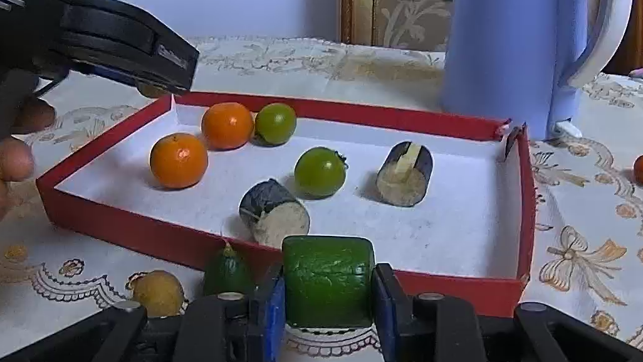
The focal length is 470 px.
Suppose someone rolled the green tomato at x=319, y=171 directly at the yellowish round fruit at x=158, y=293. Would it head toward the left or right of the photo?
left

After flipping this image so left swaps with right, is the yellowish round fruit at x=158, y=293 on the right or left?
right

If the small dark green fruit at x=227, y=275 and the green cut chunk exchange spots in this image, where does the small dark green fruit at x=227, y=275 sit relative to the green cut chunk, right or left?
right

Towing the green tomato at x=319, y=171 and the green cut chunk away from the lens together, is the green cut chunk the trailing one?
yes

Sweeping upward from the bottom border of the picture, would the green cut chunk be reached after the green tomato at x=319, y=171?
no

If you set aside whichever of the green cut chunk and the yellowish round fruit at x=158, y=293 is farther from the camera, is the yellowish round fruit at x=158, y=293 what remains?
no

